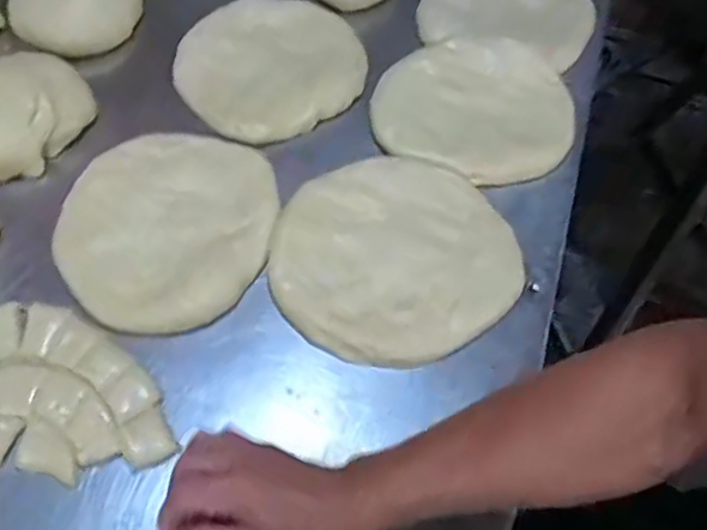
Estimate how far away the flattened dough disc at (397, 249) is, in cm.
60.9
